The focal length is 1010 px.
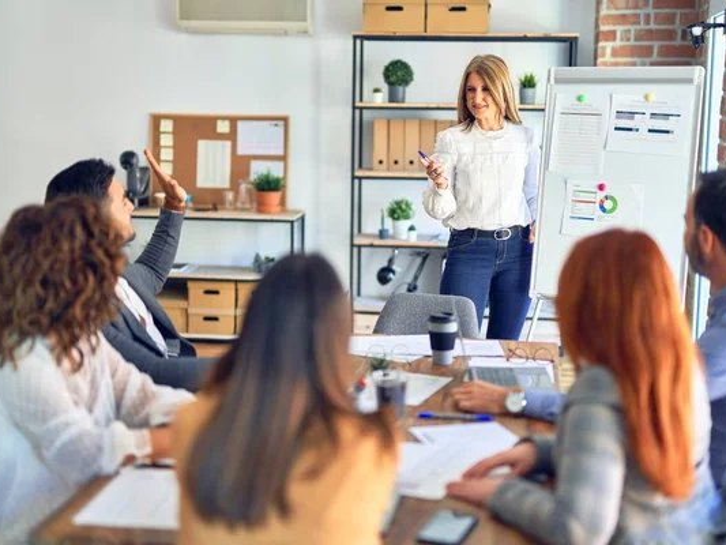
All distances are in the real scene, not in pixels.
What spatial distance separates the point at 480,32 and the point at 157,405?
373cm

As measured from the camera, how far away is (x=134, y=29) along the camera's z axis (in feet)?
19.2

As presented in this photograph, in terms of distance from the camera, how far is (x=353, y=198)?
5.66 metres

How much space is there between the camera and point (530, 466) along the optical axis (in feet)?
6.26

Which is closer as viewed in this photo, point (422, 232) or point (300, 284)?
point (300, 284)

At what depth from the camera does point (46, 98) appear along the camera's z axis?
5970mm

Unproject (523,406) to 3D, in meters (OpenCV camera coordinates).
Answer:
(0.36, 0.30, 2.26)

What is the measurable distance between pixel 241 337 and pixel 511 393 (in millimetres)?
1007

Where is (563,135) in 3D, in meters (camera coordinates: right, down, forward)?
(0.78, -0.53, 3.95)

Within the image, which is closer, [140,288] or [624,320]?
[624,320]

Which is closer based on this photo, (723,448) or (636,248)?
(636,248)

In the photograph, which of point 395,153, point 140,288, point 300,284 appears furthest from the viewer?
point 395,153

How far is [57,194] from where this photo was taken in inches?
109

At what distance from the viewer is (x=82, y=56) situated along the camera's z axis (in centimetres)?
591

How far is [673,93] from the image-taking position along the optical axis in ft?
12.5

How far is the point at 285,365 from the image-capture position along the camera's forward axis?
1.40 meters

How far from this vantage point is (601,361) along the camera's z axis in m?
1.62

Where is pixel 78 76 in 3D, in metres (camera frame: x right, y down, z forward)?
(-1.66, -1.14, 5.93)

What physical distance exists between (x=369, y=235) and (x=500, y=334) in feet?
6.44

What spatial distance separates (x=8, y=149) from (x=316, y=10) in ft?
6.61

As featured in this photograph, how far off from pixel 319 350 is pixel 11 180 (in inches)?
202

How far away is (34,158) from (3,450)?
14.7 feet

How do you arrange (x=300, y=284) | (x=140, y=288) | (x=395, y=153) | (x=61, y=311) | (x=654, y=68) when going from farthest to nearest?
(x=395, y=153), (x=654, y=68), (x=140, y=288), (x=61, y=311), (x=300, y=284)
